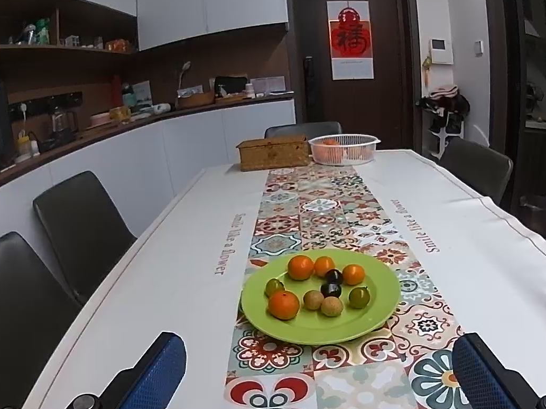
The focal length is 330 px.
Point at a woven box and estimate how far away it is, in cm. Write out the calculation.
Location: (279, 151)
Edge pixels: (241, 155), (308, 149)
Span in pixels = sqrt((308 - 241)^2 + (155 - 149)^2) = 67 px
Actual span ≈ 24.9 cm
Distance = focal length * actual span / span in pixels = 330 * 24.9 / 67 = 122.6 cm
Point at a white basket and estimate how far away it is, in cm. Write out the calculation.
Location: (353, 149)
Edge pixels: (311, 150), (374, 150)
Span in pixels = 374 - 311 = 63 px
Actual span ≈ 23.0 cm
Distance = focal length * actual span / span in pixels = 330 * 23.0 / 63 = 120.5 cm
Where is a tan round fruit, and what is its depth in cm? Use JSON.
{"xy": [332, 307], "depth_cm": 40.9}
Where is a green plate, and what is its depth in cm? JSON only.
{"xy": [312, 328], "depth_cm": 39.6}
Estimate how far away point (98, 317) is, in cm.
43.6
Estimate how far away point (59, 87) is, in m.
1.228
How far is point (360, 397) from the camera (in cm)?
30.5
